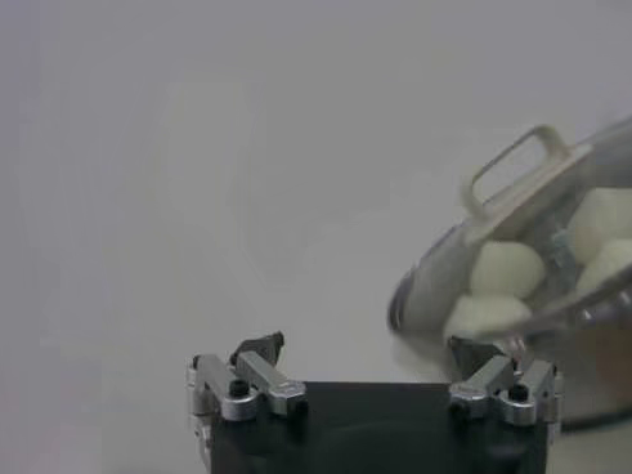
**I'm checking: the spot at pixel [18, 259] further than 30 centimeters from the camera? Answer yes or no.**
yes

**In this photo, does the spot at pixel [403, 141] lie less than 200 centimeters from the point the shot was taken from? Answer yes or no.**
yes

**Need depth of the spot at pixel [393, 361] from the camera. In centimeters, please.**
Roughly 66.7 centimeters.

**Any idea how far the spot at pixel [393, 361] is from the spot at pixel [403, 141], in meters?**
0.349 meters

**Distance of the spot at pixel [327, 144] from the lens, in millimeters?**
Approximately 658 millimeters.

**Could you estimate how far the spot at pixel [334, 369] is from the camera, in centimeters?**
About 66.7 centimeters from the camera.

